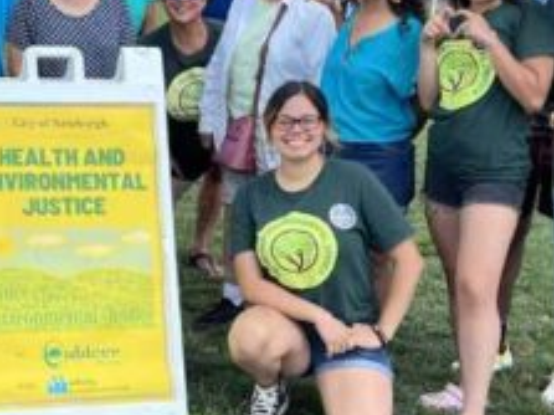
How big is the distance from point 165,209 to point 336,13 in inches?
44.4

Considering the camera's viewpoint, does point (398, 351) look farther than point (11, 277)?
Yes

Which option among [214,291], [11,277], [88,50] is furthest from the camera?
[214,291]

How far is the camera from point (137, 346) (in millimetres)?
4060

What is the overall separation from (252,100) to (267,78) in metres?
0.16

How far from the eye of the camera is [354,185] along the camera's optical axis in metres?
4.02

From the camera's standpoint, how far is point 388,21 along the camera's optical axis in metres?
4.19

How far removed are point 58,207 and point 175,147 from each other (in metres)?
1.49

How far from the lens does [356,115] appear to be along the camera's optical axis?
4257 mm

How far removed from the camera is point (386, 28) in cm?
418

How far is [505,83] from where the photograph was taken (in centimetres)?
388

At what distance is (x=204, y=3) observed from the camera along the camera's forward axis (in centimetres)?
515

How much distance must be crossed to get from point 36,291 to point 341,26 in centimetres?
154

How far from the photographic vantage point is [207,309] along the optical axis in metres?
5.55

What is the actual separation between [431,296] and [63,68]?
227 centimetres

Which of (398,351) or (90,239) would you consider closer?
(90,239)

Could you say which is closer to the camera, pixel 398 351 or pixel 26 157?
pixel 26 157

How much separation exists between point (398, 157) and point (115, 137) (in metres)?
0.98

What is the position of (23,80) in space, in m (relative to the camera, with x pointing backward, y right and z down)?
(-4.05, -0.86, -0.43)

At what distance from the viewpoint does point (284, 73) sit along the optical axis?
463 cm

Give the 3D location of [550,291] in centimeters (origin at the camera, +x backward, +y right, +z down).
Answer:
(-638, 134, 42)

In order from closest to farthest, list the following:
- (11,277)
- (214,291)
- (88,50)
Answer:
(11,277)
(88,50)
(214,291)

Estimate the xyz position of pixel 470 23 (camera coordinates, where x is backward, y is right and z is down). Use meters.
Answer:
(-3.86, 0.59, -0.57)
